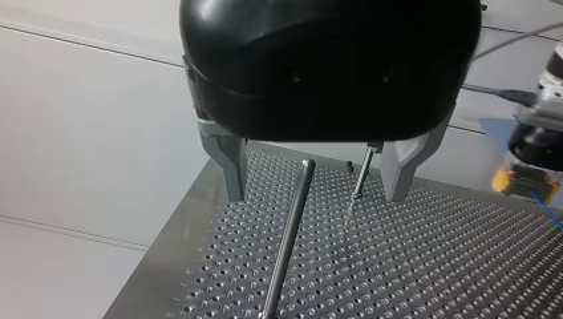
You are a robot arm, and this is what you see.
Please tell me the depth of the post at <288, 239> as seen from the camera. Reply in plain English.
Estimated at 330 millimeters.

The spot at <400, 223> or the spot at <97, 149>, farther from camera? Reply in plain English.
Looks like the spot at <97, 149>.

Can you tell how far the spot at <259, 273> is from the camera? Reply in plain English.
422 millimeters, roughly.

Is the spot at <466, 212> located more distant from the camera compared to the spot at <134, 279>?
yes

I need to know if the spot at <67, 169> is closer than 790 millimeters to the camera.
no

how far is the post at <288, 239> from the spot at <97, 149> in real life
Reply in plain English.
I'd say 1180 millimeters.

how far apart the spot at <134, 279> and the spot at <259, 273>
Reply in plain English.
Roughly 122 millimeters in a straight line.

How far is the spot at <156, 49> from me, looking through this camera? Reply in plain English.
1254 millimeters.

